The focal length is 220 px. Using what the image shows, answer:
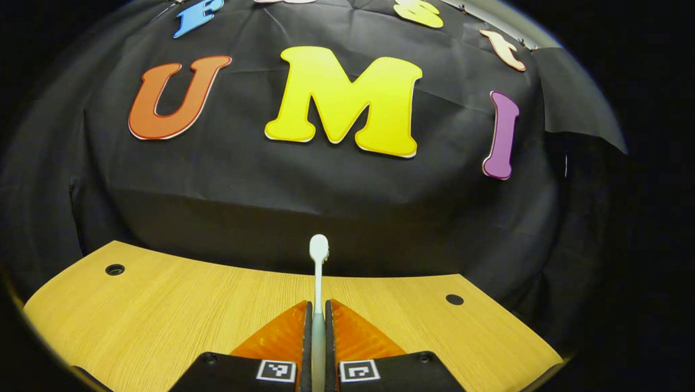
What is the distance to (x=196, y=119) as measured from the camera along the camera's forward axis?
12.84 inches

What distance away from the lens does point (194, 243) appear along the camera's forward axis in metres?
0.36

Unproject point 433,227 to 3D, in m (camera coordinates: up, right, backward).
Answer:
(-0.078, 0.201, -0.468)

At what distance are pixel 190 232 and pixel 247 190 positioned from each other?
16.9cm

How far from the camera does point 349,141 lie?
0.40 metres

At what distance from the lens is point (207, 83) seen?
0.32m

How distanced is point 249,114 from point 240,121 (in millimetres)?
23

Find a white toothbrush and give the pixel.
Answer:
(318, 272)

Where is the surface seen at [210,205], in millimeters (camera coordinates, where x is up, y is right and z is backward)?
(-16, -266, -359)

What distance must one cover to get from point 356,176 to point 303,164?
0.340ft

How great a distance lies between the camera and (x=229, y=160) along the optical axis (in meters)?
0.36

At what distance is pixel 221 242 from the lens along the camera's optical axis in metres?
0.38

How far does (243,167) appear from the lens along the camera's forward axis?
36.7cm

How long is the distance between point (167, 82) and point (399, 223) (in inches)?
24.98

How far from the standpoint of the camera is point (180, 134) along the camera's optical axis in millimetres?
322

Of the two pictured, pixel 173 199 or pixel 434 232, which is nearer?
pixel 173 199
